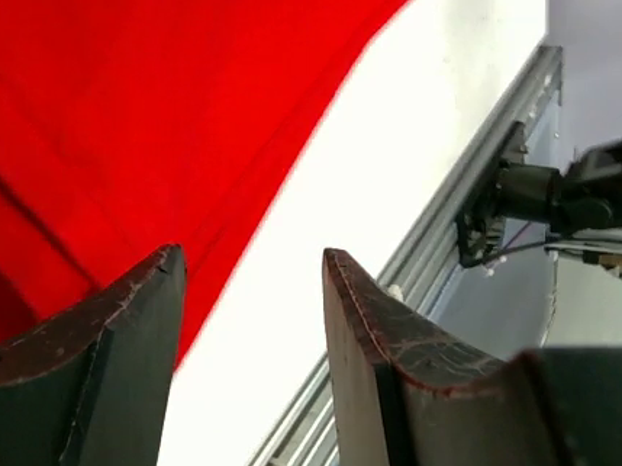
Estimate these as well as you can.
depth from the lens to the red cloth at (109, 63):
19.6 centimeters
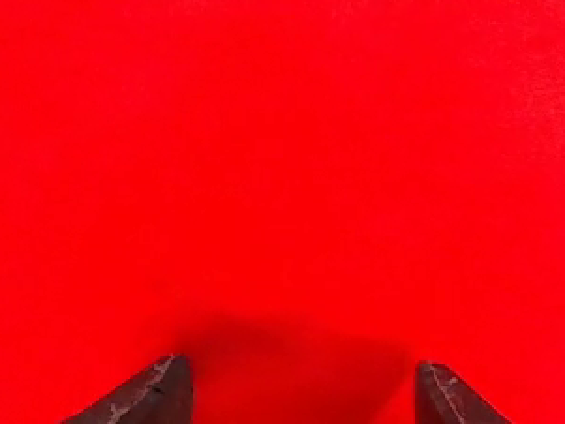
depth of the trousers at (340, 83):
15.6 centimeters
